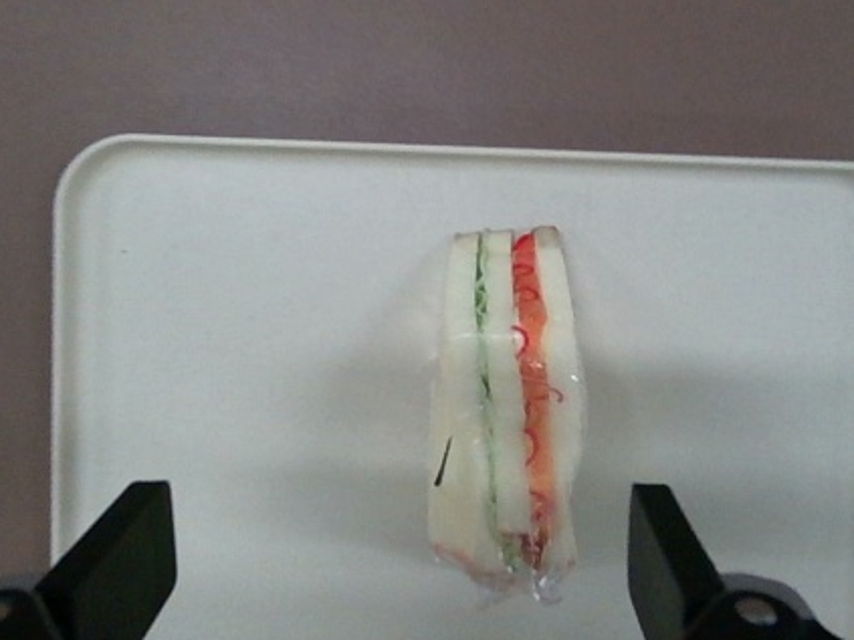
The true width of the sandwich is 2.4 in.
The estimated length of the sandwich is 5.7 in.
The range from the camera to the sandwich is 11.7 in.
